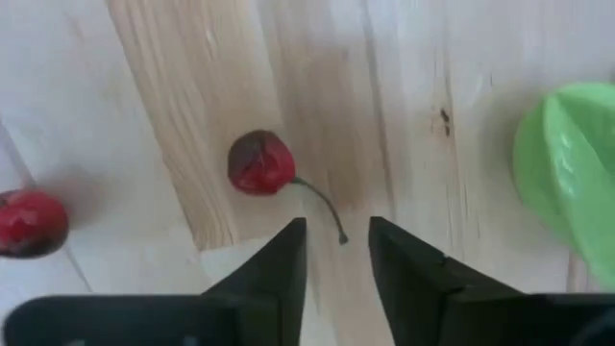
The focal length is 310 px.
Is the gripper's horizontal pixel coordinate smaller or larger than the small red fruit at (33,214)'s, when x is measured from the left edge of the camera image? larger
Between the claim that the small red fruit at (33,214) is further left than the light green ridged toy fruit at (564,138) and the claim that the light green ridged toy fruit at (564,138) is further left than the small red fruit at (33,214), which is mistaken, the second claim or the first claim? the second claim
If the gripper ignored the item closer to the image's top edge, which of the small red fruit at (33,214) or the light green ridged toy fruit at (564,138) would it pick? the small red fruit
